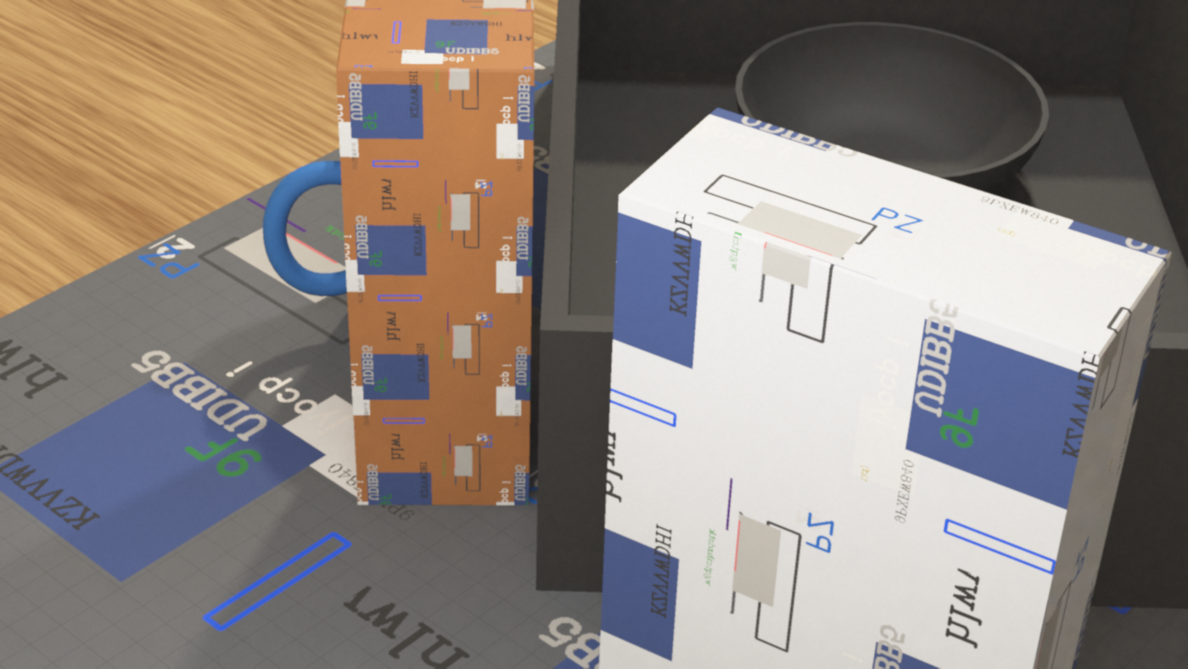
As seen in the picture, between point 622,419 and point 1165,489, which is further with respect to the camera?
point 1165,489

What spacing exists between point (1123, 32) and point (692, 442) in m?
0.537

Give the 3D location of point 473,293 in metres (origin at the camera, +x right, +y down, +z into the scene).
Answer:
(-0.044, -0.015, 0.754)

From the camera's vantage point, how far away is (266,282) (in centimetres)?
93.2

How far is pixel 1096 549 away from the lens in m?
0.637

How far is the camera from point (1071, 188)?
3.310 feet

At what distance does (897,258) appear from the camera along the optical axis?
57.4 centimetres

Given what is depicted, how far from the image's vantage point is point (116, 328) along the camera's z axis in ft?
2.957

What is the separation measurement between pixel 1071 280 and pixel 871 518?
0.308 ft

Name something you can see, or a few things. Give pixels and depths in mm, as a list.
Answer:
- box (439, 246): 741 mm

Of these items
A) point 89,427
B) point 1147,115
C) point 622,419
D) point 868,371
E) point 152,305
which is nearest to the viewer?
point 868,371

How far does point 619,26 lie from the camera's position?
3.527 feet

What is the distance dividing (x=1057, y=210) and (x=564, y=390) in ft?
1.199

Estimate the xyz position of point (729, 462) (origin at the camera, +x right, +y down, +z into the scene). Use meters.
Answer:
(0.041, 0.038, 0.629)

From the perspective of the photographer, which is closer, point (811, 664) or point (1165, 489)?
point (811, 664)

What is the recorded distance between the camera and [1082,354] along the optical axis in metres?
0.542

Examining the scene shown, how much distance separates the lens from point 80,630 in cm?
75.3

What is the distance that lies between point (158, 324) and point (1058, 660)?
435 mm
